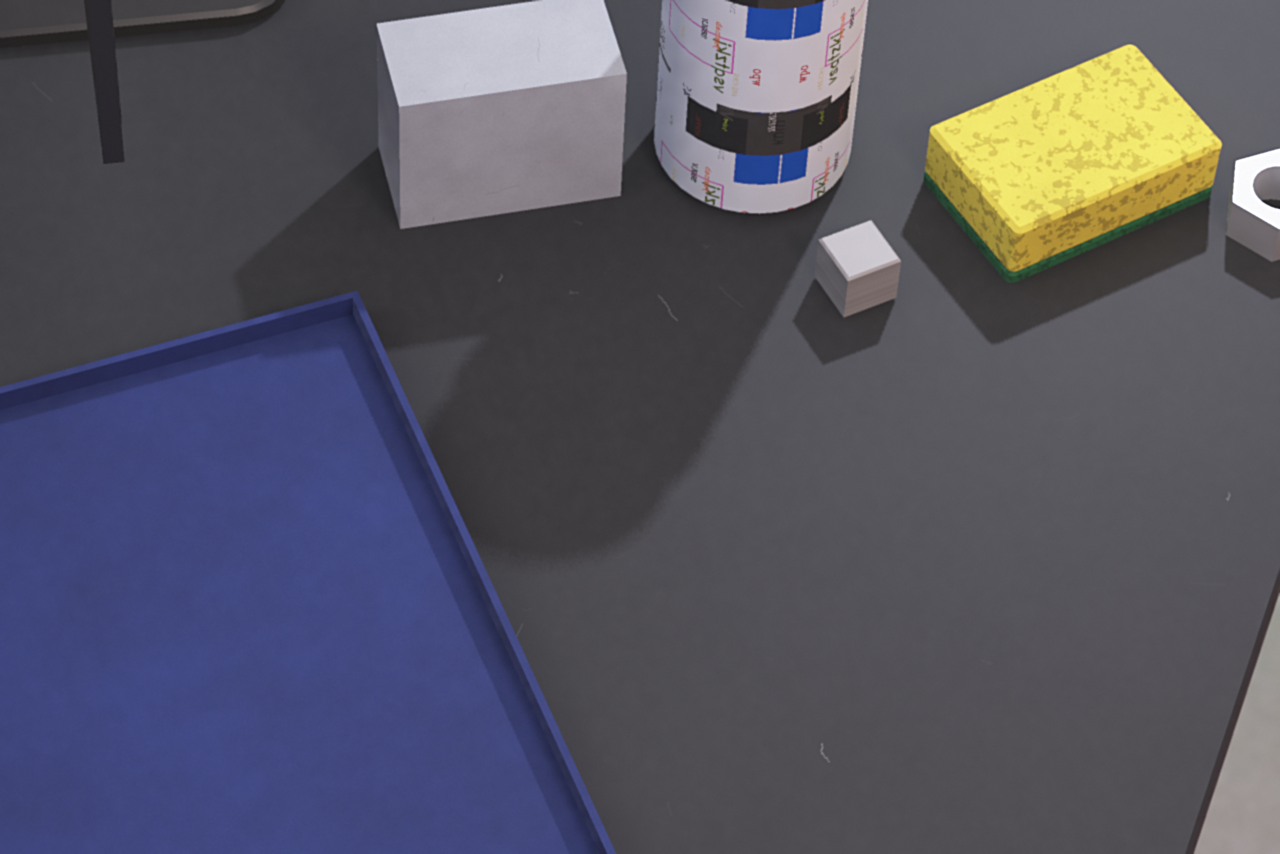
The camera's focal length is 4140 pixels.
What's the range from the camera to the cube at (857,268)? Answer in a sentence.
Answer:
The distance between the lens and the cube at (857,268) is 5.3 ft.
What's the z-distance of the sponge at (1071,163) from the camera? Answer in a sentence.
Answer:
The range from the camera to the sponge at (1071,163) is 5.4 ft.
Estimate depth: the block at (500,110). Answer in a sentence.
Answer:
In this image, the depth of the block at (500,110) is roughly 5.3 ft.
Find out if pixel (459,72) is farther than 8 ft from the camera
Answer:
No
how far away is pixel (566,86) from the camera in this shot
Answer in a sentence.
Answer:
Along the camera's viewing axis, pixel (566,86) is 5.3 ft out.
